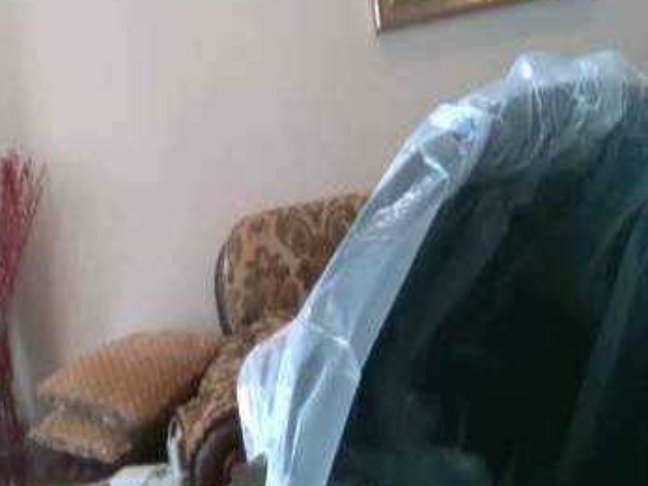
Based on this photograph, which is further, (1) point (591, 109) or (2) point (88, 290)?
(2) point (88, 290)

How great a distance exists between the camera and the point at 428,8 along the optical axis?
2236 millimetres

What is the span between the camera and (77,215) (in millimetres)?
2072

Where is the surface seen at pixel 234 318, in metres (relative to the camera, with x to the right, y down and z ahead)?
(-0.282, 0.177, 1.865)

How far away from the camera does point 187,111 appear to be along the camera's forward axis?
6.968 feet

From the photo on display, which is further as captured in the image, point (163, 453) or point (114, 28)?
point (114, 28)

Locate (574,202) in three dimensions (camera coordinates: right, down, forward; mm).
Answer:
(82, -10, 214)

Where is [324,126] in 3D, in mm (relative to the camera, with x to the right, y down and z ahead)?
(-7, -312, 2197)

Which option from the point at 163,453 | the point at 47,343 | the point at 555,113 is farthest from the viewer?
the point at 47,343

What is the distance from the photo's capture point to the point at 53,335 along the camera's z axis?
2063 millimetres

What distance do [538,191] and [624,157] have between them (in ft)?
0.091

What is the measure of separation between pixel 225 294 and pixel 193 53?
26.80 inches

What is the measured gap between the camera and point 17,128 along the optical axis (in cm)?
203.6

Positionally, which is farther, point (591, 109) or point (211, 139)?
point (211, 139)

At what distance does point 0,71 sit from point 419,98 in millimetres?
1491

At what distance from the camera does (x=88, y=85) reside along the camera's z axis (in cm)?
207.1

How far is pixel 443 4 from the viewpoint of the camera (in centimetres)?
224.6

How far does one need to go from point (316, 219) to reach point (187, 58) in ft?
2.176

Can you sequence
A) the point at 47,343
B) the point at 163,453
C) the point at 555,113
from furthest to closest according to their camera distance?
the point at 47,343 → the point at 163,453 → the point at 555,113

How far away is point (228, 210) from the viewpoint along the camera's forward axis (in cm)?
214.2

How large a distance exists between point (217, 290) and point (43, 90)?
2.696 feet

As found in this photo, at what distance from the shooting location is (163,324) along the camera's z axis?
2117 millimetres

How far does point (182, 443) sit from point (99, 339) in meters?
0.924
